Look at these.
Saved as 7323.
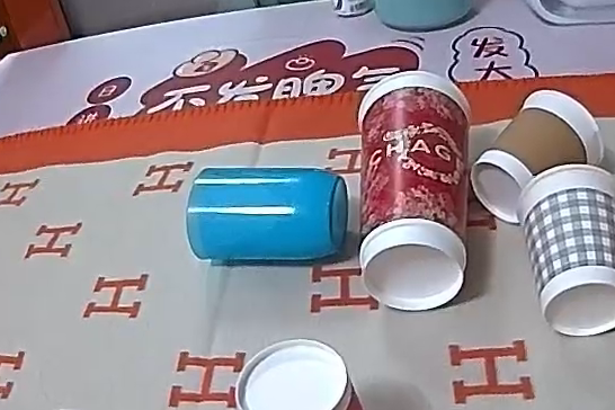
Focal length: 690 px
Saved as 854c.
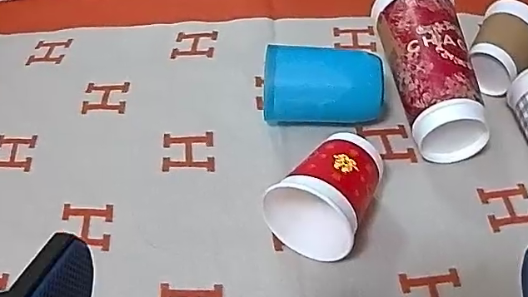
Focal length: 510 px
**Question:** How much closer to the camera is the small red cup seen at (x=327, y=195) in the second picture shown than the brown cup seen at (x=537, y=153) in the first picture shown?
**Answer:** 13.5 cm

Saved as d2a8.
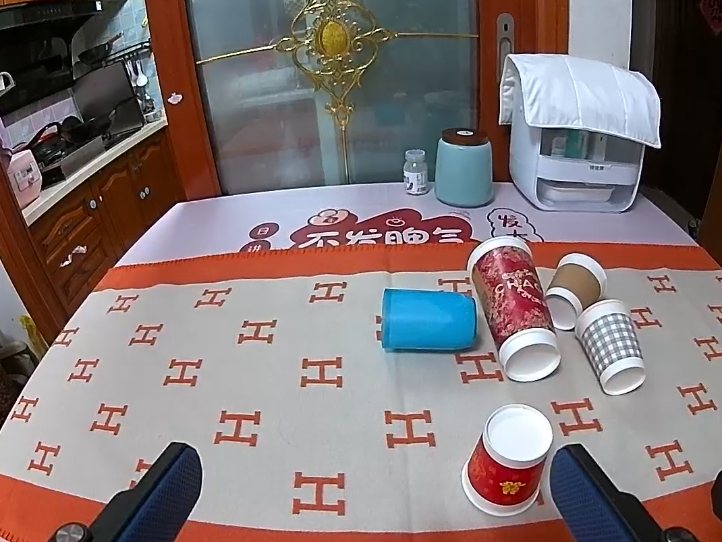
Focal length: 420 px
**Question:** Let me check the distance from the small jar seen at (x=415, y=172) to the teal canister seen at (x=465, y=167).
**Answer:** Around 11.8 cm

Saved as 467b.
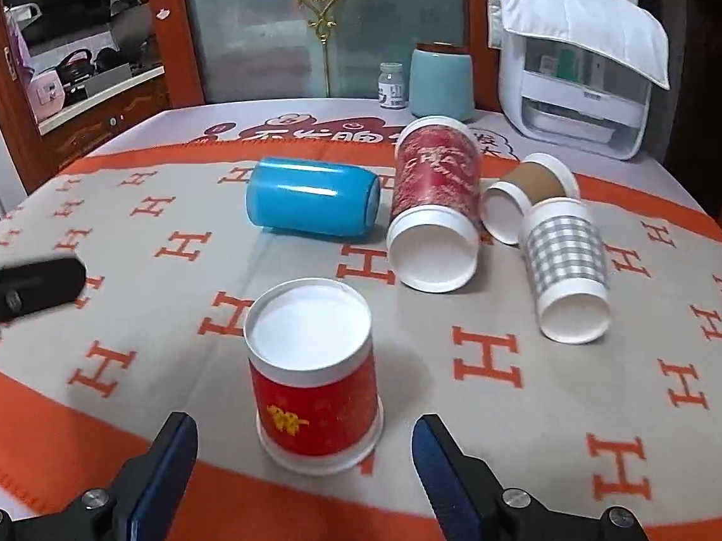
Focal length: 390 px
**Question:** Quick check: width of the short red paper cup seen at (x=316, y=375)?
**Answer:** Around 5.3 cm

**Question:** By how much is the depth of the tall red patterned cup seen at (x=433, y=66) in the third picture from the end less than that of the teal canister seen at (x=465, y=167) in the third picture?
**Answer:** 28.3 cm

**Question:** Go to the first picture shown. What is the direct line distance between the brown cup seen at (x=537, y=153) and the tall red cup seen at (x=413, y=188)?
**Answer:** Around 10.2 cm

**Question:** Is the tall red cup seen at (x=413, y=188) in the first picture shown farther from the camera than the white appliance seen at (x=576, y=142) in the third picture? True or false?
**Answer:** False

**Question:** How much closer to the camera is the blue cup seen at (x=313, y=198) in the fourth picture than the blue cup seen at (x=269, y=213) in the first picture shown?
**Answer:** 16.7 cm

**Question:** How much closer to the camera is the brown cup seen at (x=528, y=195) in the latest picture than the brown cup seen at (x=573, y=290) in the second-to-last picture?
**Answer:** 18.6 cm

